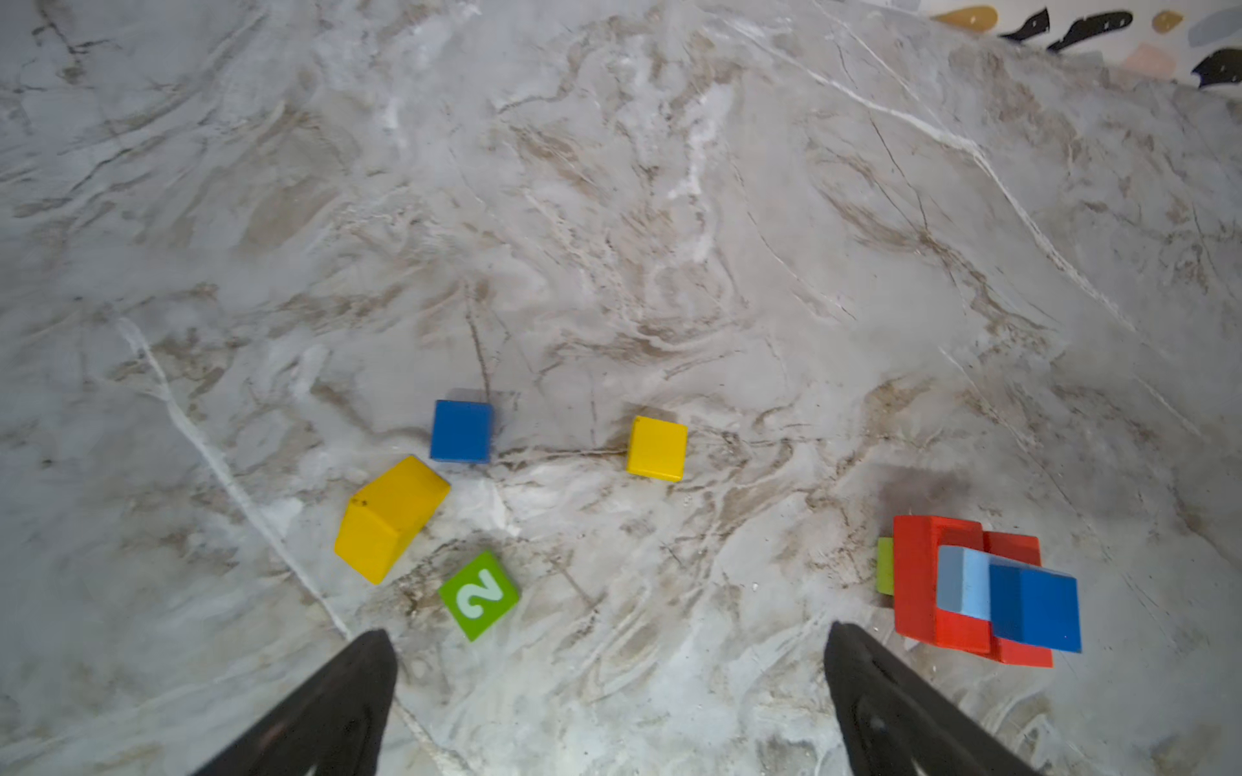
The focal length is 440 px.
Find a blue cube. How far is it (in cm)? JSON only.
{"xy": [461, 431], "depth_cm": 23.4}
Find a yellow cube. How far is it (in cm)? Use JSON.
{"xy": [657, 448], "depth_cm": 24.7}
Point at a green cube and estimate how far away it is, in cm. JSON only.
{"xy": [479, 595], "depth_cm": 21.9}
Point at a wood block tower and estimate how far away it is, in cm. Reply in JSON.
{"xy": [974, 590], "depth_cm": 20.6}
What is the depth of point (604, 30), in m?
0.33
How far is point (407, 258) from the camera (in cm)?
26.6
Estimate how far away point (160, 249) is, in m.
0.25
